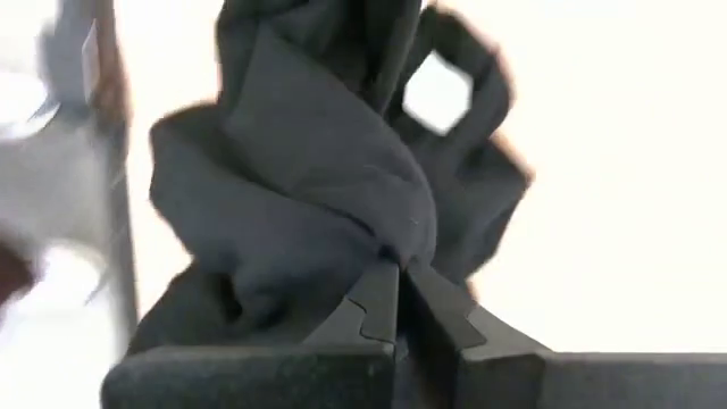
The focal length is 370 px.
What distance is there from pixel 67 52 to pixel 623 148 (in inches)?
18.03

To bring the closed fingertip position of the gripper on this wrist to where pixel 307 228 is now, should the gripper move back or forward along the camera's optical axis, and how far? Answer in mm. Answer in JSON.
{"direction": "forward", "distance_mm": 27}

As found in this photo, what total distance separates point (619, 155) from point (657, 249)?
10.5 centimetres

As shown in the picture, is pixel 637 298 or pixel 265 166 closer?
pixel 265 166

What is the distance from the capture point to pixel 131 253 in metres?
0.26

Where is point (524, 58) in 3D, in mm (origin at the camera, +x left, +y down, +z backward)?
(-145, -135, -334)

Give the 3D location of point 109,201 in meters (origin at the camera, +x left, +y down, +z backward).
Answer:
(0.182, -0.004, -0.260)

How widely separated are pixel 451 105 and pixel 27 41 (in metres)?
0.30

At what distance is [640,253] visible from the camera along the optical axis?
36.5 cm

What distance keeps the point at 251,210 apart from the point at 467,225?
7.53 inches

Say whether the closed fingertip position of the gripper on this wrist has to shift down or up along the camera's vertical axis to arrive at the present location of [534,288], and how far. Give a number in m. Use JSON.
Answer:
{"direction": "down", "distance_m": 0.056}

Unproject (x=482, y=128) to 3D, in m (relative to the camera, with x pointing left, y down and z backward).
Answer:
(-0.099, -0.066, -0.312)

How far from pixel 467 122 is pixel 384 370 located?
29.4 cm

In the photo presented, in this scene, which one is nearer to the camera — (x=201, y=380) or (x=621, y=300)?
(x=201, y=380)

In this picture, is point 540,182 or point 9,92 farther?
point 540,182

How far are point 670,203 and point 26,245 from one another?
22.03 inches

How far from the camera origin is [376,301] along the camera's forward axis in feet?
0.24

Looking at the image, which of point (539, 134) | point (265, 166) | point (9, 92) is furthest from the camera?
point (539, 134)

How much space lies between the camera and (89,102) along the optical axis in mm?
237

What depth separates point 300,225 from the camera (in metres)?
0.14

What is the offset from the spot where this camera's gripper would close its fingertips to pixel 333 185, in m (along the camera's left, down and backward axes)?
(0.022, -0.026, -0.027)

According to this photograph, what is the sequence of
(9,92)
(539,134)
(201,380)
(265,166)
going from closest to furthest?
(201,380)
(265,166)
(9,92)
(539,134)

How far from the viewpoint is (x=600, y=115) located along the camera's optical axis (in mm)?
353

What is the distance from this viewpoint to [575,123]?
347mm

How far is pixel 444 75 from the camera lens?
0.30m

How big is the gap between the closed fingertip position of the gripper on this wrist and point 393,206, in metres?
0.02

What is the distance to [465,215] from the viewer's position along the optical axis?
292 mm
